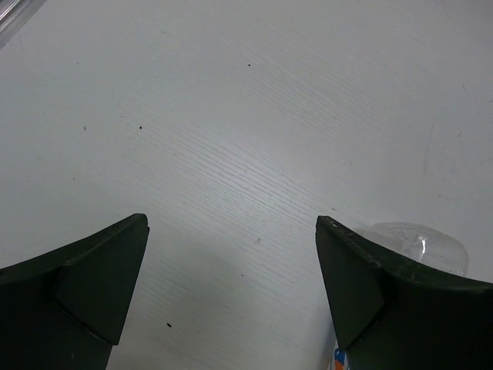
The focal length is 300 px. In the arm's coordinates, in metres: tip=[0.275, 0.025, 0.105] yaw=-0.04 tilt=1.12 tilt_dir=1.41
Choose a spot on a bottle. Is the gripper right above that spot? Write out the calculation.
Bottle: at (424, 244)
Going straight down, the gripper lands at: (205, 234)
Offset right in the image ≈ 0.204 m
Offset up in the image ≈ -0.006 m
Image right, in the arm's axes = (cos(yaw), sin(yaw)) = (cos(-0.04), sin(-0.04)) = (0.999, -0.040)
Image up, in the arm's axes = (-sin(yaw), cos(yaw)) = (0.040, 0.999)
Move = offset right × image right + offset up × image up = 0.204 × (0.999, -0.040) + (-0.006) × (0.040, 0.999) = (0.204, -0.014) m
New position = tip + move = (0.275, 0.025) + (0.204, -0.014) = (0.479, 0.011) m
Distance to move = √(0.204² + (-0.014)²) = 0.204 m
Lined up (within 0.02 m)? 0.204 ≥ 0.02, so no
